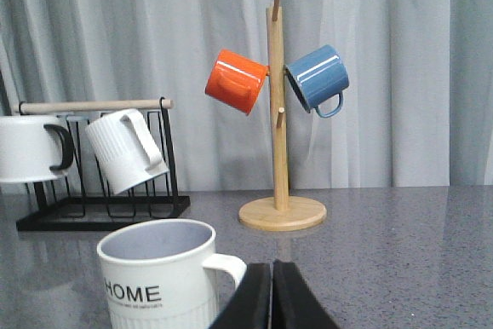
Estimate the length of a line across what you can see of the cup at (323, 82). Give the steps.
True size ≈ 7.2 cm
Edges: (297, 96), (346, 71)
Size in the image = √((346 − 297)² + (96 − 71)²) = 55 px
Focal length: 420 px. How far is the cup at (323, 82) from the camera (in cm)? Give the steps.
Distance from the camera = focal length × true size ÷ size in the image = 420 × 7.2 ÷ 55 = 55.0 cm
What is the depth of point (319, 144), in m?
0.748
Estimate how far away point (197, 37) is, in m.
0.730
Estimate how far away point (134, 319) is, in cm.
27.8
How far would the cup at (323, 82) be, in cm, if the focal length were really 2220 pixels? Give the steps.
Distance from the camera = focal length × true size ÷ size in the image = 2220 × 7.2 ÷ 55 = 290.6 cm
